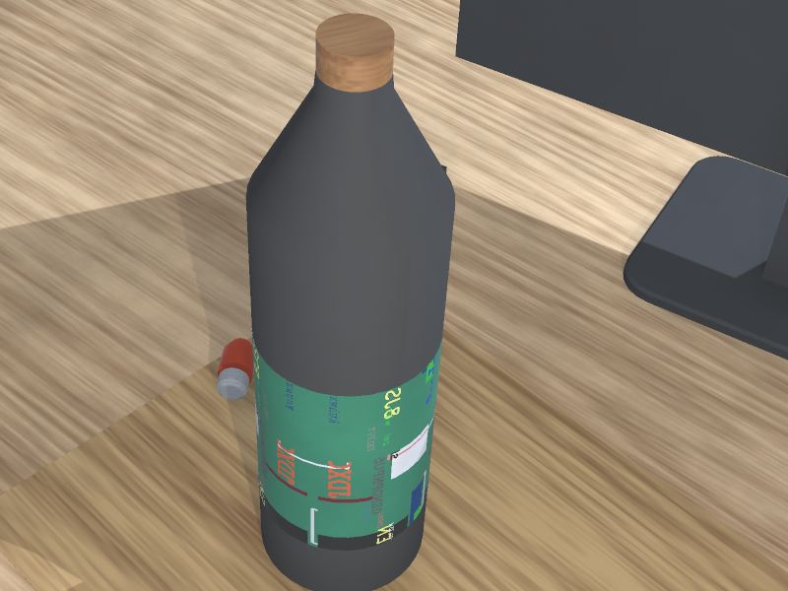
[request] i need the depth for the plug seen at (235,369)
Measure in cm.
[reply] Roughly 76.2 cm from the viewpoint.
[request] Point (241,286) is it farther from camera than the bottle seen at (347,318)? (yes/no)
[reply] Yes.
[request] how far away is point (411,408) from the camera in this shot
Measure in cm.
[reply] Roughly 59.3 cm.
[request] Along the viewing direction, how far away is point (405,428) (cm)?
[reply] It's about 60.0 cm away.
